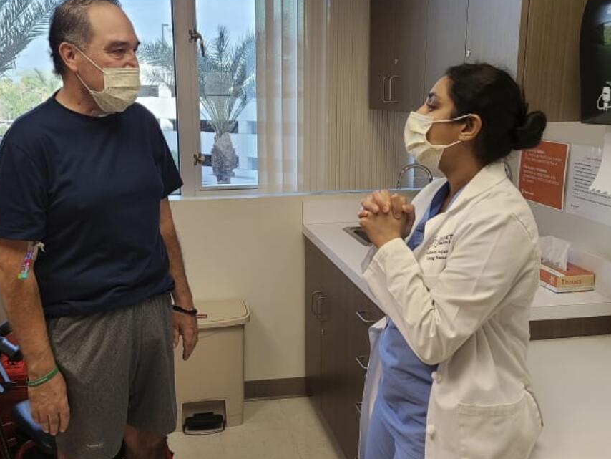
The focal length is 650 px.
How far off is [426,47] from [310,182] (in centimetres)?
88

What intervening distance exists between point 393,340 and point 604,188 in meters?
0.66

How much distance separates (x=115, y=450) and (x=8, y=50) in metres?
1.83

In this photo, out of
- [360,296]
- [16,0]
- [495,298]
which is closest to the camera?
[495,298]

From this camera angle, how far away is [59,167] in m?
1.49

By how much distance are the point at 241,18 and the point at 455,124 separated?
1.80 metres

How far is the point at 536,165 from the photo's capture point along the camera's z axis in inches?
83.6

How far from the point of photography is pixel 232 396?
2.75m

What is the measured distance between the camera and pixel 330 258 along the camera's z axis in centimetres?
246

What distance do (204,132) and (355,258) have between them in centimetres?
106

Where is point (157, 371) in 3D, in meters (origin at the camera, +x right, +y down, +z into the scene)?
(-0.41, 0.39, 1.75)

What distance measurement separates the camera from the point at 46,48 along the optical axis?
8.87 ft

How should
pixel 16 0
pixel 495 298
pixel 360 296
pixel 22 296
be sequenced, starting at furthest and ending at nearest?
pixel 16 0
pixel 360 296
pixel 22 296
pixel 495 298

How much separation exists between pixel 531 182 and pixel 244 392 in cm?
159

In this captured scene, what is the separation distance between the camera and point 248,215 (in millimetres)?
2871

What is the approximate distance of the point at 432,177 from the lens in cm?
289

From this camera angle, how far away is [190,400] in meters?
2.70

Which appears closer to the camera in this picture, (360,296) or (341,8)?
(360,296)

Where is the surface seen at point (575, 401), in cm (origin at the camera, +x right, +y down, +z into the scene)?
(61, 39, 149)

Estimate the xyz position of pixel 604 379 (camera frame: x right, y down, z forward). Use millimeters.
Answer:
(728, 367, 1595)

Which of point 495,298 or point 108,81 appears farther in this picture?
point 108,81

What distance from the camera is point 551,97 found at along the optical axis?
1.69 meters

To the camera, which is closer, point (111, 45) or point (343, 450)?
point (111, 45)
